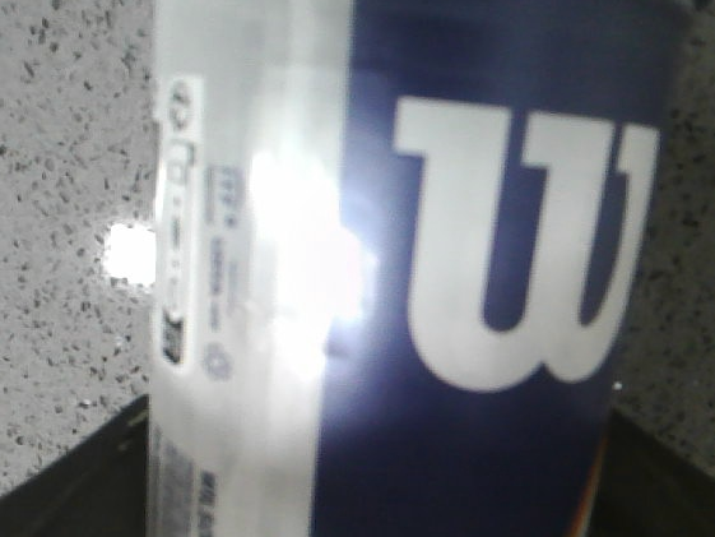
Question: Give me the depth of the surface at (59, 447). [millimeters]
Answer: approximately 165 mm

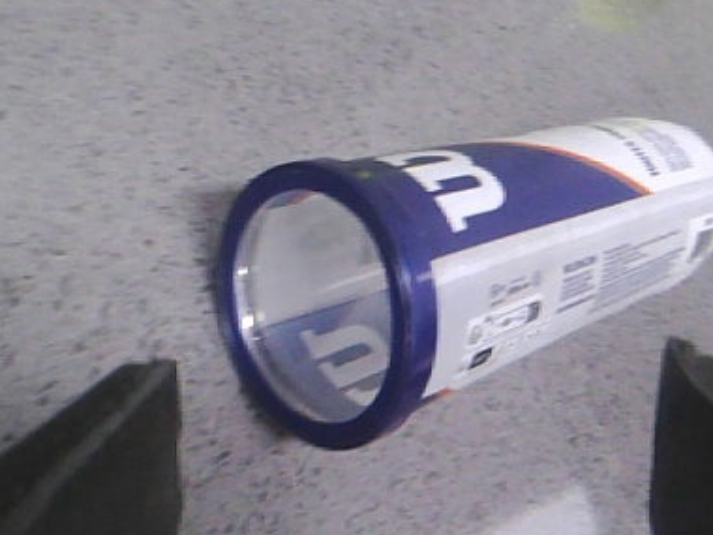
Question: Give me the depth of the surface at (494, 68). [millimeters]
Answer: approximately 421 mm

